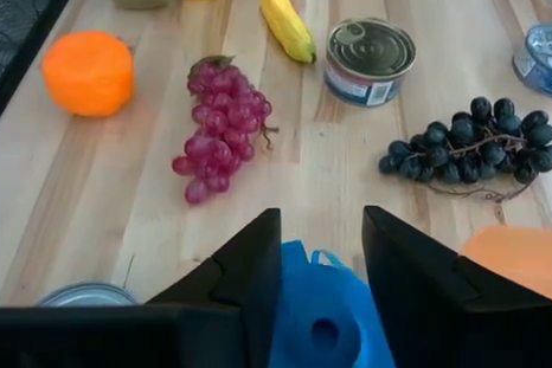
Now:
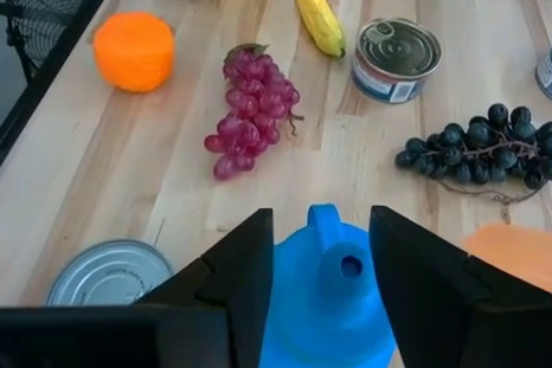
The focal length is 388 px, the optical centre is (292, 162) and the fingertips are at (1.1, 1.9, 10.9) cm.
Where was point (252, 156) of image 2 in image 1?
[226, 176]
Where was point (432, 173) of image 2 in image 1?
[419, 176]
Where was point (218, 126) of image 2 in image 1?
[185, 146]
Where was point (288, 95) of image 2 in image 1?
[259, 107]
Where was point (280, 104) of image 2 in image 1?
[251, 117]
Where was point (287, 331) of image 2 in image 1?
out of view
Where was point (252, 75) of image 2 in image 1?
[218, 88]
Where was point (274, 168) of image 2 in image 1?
[251, 186]
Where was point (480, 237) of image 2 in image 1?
[477, 239]
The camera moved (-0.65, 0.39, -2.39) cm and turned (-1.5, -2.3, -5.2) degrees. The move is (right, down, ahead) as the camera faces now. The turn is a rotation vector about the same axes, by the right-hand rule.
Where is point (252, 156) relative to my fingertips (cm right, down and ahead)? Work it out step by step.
Match in image 1: (226, 176)
Lens distortion: small
Without the rotation = (226, 176) rotated by (1.5, 2.3, 5.2) degrees = (241, 160)
Parallax in x = 241 - 252 = -11 px
Pixels from centre = 241 - 292 = -51 px
Depth = (focal length * move right - pixels from centre * move ahead) / parallax = (388 * (-0.65) - (-51) * (-2.39)) / (-11) = (-252.2 - 121.89) / (-11) = -374.09 / (-11) = 34.0 cm
Right of the camera = (x - centre x) * depth / focal length = (252 - 292) * 34.0 / 388 = -3.5 cm
Down from the camera = (y - centre y) * depth / focal length = (156 - 162) * 34.0 / 388 = -0.5 cm
Offset = (right, down, depth) - fingertips = (-3.5, -0.5, 34.0) - (1.1, 1.9, 10.9) = (-4.6, -2.4, 23.1) cm
Between the fingers? no
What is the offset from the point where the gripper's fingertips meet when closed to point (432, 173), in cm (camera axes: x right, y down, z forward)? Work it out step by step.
Match in image 1: (419, 176)
Lens distortion: small
Without the rotation = (419, 176) rotated by (1.5, 2.3, 5.2) degrees = (435, 178)
Parallax in y = 178 - 173 = 5 px, too small to triangulate
Depth by eye ~ 34.9 cm
Right of the camera = (x - centre x) * depth / focal length = (432 - 292) * 34.9 / 388 = 12.6 cm
Down from the camera = (y - centre y) * depth / focal length = (173 - 162) * 34.9 / 388 = 1.0 cm
Offset = (right, down, depth) - fingertips = (12.6, 1.0, 34.9) - (1.1, 1.9, 10.9) = (11.5, -0.9, 24.0) cm
Between the fingers? no
